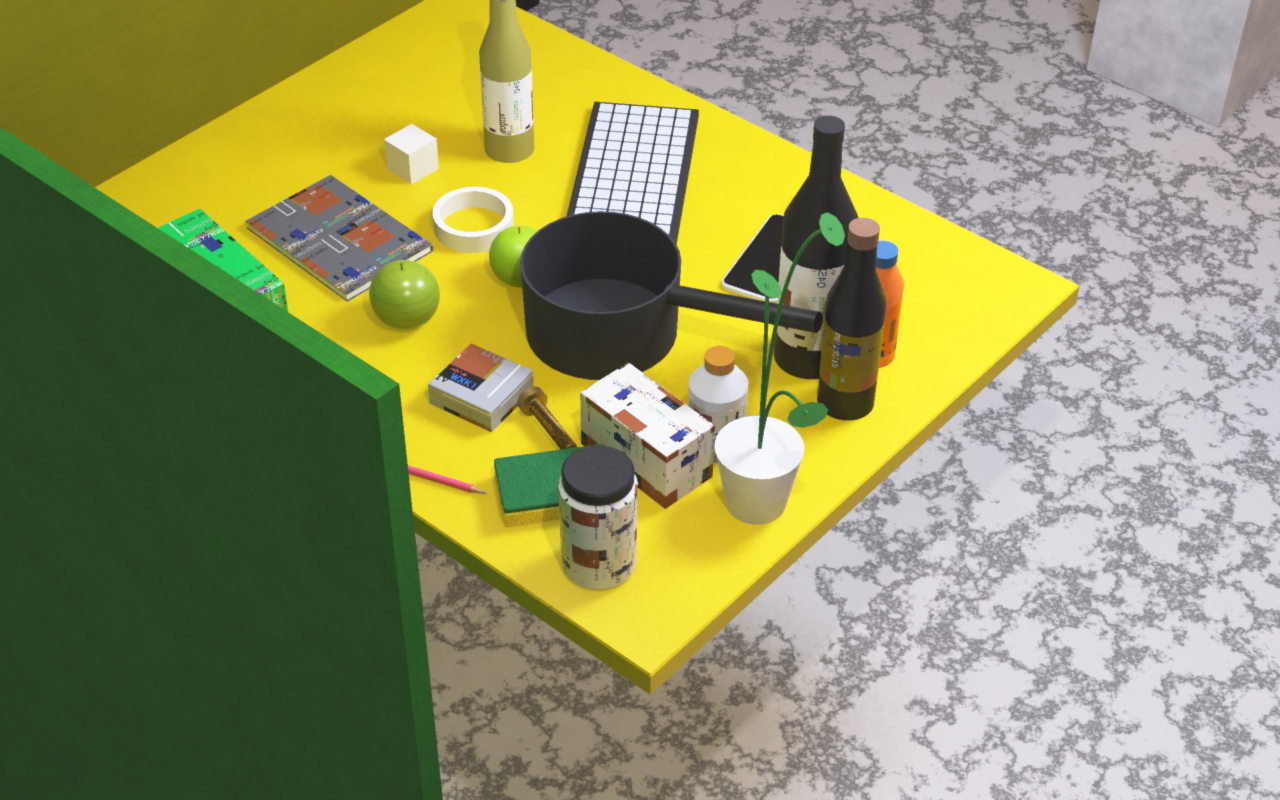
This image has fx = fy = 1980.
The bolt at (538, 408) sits 2.03 metres from the camera.
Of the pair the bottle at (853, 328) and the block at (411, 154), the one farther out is the block.
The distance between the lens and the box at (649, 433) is 1.93 metres.
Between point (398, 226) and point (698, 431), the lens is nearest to point (698, 431).
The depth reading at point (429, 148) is 2.33 metres.
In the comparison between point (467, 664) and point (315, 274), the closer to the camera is point (315, 274).
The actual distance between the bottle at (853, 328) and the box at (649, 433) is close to 0.23 metres.
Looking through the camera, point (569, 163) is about 2.37 metres away.
